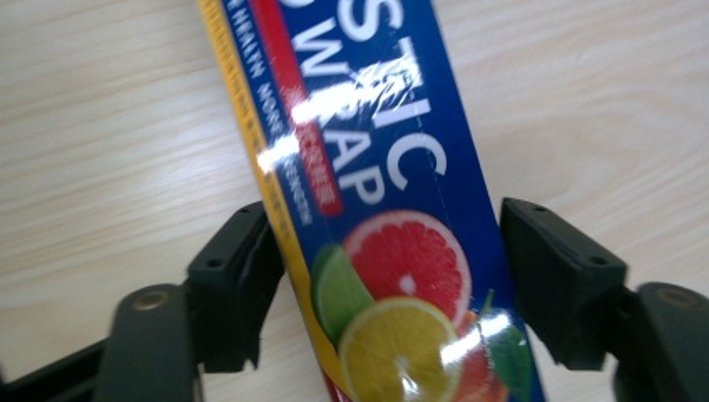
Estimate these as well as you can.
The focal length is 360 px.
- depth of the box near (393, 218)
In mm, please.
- It's 77 mm away.
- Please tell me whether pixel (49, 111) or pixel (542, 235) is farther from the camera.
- Pixel (49, 111) sits farther back.
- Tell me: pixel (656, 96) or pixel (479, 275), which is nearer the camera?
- Pretty sure it's pixel (479, 275).
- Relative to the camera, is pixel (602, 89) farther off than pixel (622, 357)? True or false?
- True
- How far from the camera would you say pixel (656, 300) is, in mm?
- Looks like 62 mm.
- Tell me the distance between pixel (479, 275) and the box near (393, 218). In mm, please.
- Approximately 23 mm.
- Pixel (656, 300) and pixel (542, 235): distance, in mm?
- Straight line: 22 mm.
